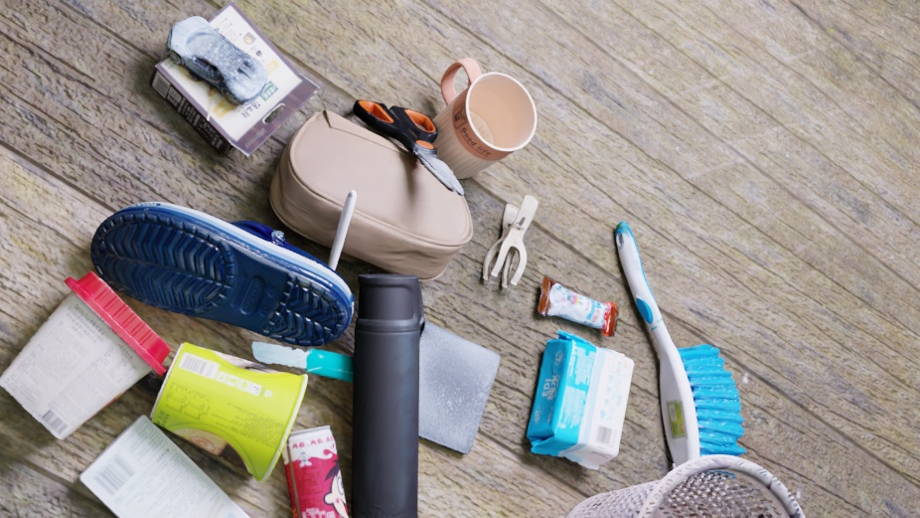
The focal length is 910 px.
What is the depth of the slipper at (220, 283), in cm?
86.6
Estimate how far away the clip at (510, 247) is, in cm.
101.8
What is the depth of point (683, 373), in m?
1.042
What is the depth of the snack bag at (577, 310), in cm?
104.5
